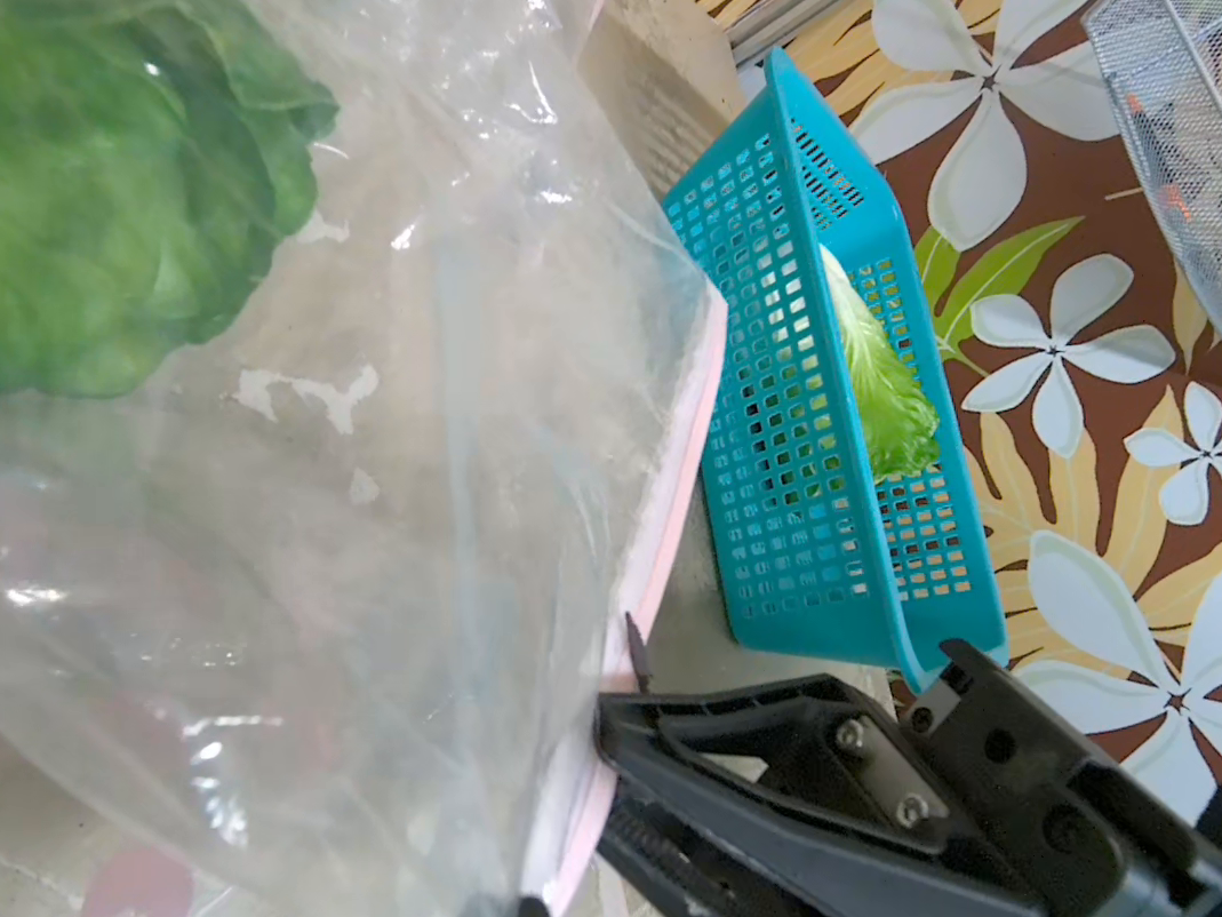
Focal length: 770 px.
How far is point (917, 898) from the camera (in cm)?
12.9
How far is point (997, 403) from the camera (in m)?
0.674
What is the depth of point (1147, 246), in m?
0.606
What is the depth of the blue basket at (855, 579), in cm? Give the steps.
Physical size ≈ 30.1 cm
Edges: (748, 108), (877, 665)
Apparent size = √((877 - 748)² + (665 - 108)²) = 572 px
Depth = focal length × physical size / apparent size = 770 × 30.1 / 572 = 40.5 cm
